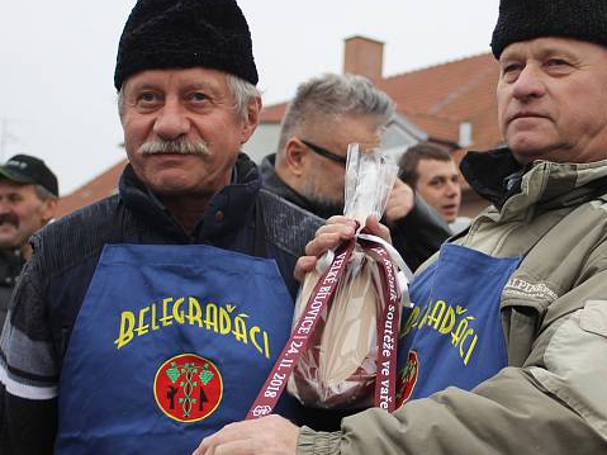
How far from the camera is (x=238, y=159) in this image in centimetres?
256

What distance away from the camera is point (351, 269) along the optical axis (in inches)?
87.4

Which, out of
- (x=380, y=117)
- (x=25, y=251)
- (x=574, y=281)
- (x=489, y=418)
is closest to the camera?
(x=489, y=418)

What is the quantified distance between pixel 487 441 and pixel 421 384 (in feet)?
1.65

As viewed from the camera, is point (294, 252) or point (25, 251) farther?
point (25, 251)

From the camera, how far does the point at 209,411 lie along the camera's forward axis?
2.10 metres

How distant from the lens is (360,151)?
2.62 metres

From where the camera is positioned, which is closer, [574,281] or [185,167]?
[574,281]

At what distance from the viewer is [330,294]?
6.85ft

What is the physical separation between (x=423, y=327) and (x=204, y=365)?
51 centimetres

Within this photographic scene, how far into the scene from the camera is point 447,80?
93.8 ft

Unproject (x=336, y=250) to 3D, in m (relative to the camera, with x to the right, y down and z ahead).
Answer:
(0.08, 0.06, 2.23)

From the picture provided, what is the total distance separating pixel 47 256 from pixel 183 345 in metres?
0.42

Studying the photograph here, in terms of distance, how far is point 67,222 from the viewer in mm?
2345

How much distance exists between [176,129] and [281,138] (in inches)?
64.7

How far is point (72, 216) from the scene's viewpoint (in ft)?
7.80

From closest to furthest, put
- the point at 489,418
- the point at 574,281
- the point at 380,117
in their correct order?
the point at 489,418 < the point at 574,281 < the point at 380,117

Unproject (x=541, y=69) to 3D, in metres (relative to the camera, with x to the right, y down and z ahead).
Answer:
(0.56, -0.37, 2.12)

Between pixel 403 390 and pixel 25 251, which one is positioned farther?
pixel 25 251

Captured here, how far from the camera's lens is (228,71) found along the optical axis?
2.38 meters

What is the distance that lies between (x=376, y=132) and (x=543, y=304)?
2.19 meters

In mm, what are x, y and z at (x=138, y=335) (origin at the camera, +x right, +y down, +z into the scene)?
(-378, 248, 2135)

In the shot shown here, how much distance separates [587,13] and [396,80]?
30028mm
